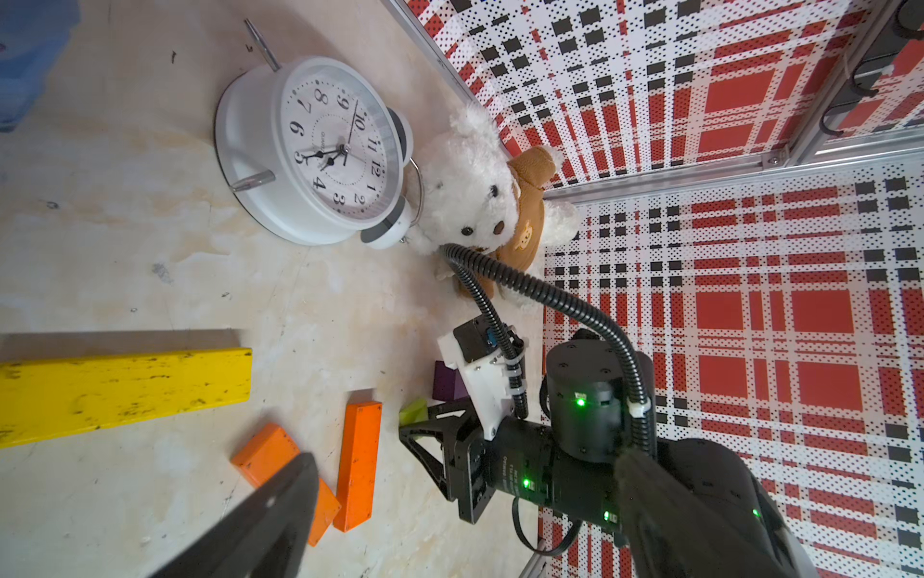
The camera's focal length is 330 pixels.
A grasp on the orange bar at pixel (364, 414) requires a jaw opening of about 3.0 cm.
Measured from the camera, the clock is 20.2 cm away.
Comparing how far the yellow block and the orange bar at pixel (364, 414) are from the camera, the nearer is the yellow block.
